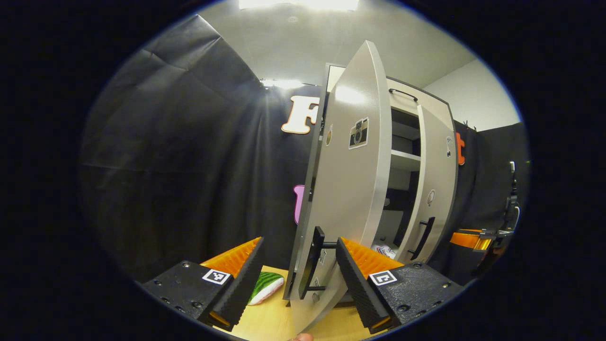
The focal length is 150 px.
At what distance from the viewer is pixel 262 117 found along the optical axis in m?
0.89

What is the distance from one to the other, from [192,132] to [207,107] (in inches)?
5.37

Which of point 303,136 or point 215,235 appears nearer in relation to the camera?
point 215,235

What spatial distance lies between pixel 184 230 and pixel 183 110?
1.714ft

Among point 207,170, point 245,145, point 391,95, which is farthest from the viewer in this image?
point 245,145

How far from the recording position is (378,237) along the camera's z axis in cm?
63.5

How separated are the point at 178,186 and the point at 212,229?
32.8 cm

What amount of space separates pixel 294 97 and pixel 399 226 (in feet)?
3.46

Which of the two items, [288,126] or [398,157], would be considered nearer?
[398,157]

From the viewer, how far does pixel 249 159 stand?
0.82 m

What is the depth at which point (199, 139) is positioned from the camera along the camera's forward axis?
0.48m

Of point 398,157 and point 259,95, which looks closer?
point 398,157

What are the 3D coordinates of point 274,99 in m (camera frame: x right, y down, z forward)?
(-0.193, -0.568, 0.898)

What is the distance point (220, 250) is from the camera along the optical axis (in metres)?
0.64

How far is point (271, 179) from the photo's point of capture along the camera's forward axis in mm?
867

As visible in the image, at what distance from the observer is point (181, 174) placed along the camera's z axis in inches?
16.55

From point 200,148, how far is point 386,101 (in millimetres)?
622

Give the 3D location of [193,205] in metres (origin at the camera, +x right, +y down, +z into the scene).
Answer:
(-0.446, 0.146, 0.488)

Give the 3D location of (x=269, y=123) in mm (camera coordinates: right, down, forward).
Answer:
(-212, -360, 886)

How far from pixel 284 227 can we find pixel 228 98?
857 mm

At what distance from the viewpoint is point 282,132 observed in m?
0.88

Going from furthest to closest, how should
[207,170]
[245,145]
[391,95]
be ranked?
[245,145]
[207,170]
[391,95]

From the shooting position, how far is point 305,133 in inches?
33.93
